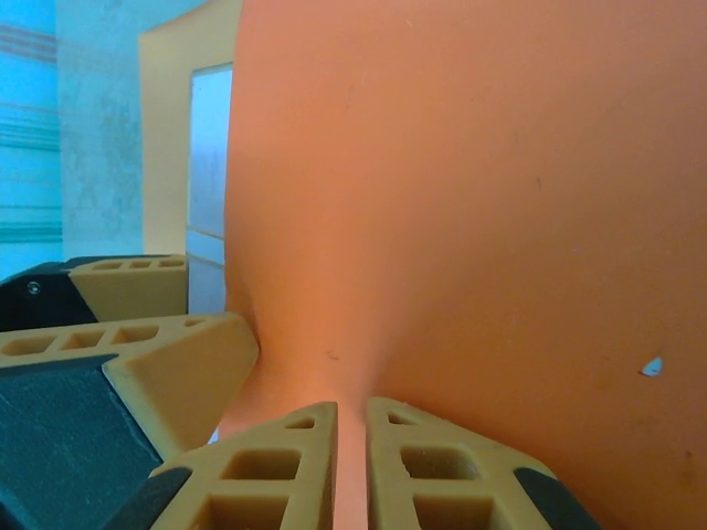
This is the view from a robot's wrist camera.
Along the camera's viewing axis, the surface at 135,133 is 353 millimeters out.
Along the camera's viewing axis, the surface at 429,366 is 82 millimeters out.
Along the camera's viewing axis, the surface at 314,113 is 97 millimeters out.
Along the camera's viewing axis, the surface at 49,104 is 526 millimeters out.
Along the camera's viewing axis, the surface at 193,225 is 146 millimeters out.
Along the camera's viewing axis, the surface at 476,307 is 75 millimeters out.
